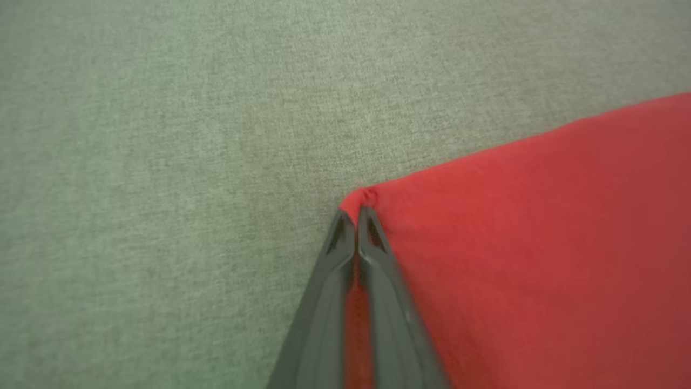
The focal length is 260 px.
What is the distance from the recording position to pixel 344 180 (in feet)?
0.315

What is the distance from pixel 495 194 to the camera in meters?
0.095

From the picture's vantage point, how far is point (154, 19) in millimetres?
118

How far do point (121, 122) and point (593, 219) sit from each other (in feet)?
0.602

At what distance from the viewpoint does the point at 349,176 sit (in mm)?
96

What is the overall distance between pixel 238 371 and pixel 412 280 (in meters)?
0.061

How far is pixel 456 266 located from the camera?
3.42 inches

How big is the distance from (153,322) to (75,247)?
0.040 metres

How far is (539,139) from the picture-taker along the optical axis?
0.343 ft

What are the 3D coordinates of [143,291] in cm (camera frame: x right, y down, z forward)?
(-6.6, 2.8, 8.3)

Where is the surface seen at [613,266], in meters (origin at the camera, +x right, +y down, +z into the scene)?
(0.093, 0.021, 0.088)

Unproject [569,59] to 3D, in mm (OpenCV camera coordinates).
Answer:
(105, -69, 119)

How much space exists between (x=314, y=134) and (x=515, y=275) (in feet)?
0.283

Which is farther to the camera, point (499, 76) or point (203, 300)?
point (499, 76)

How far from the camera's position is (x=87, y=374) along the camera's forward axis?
77 millimetres

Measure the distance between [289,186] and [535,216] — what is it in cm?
8.9

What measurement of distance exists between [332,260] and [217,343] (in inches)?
1.78

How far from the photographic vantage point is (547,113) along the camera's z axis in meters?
0.109

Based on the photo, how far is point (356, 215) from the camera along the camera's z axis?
0.305 feet

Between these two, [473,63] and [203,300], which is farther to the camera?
[473,63]

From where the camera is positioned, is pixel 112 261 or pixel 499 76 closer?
pixel 112 261
